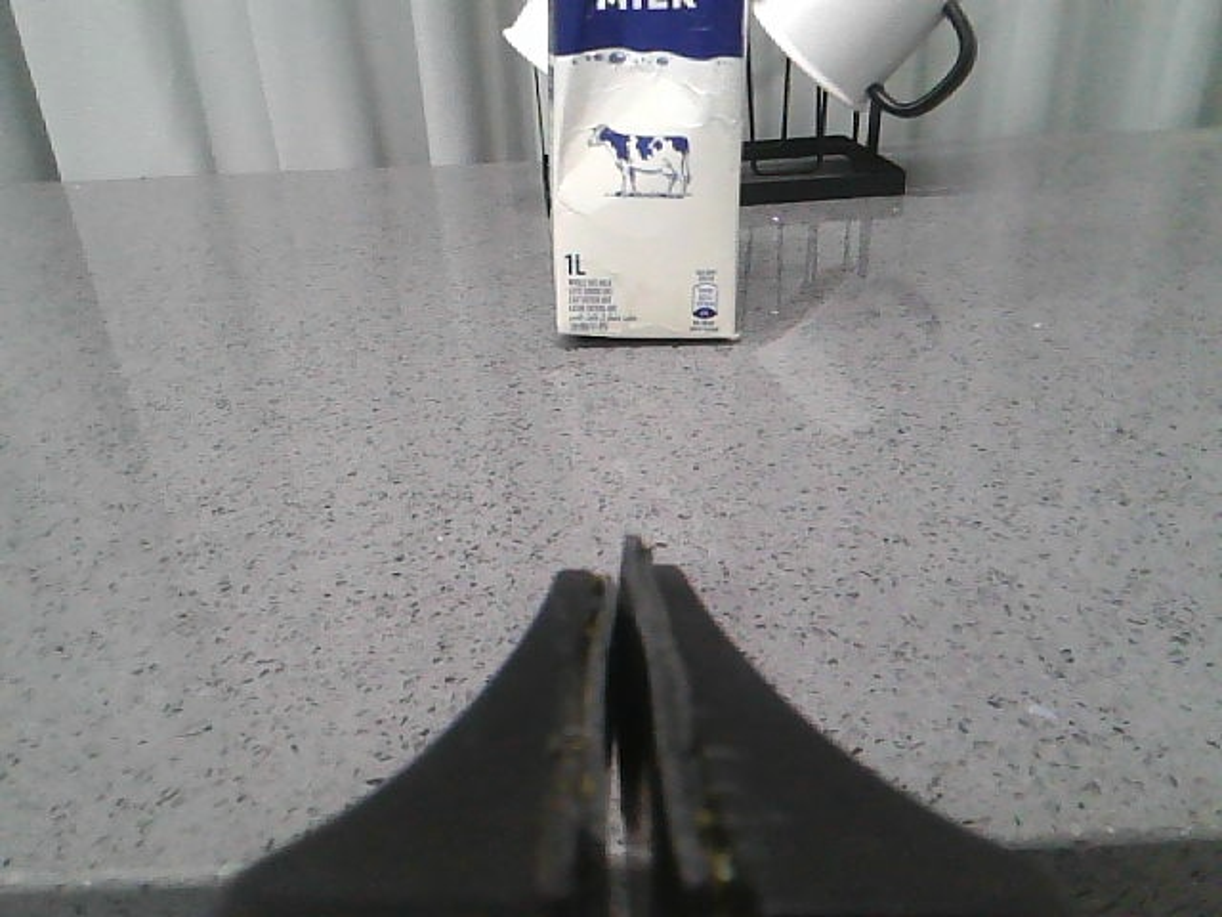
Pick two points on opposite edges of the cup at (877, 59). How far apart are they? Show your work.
Actual size ≈ 10.0 cm
Edges: (791, 59), (974, 59)
Apparent size = 974 − 791 = 183 px
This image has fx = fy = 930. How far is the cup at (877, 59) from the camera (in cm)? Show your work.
Depth = focal length × actual size ÷ apparent size = 930 × 10.0 ÷ 183 = 50.8 cm
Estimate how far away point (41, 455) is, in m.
0.33
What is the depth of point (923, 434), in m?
0.31
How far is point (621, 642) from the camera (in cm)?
11.0
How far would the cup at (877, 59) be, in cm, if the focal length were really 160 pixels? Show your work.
Depth = focal length × actual size ÷ apparent size = 160 × 10.0 ÷ 183 = 8.7 cm
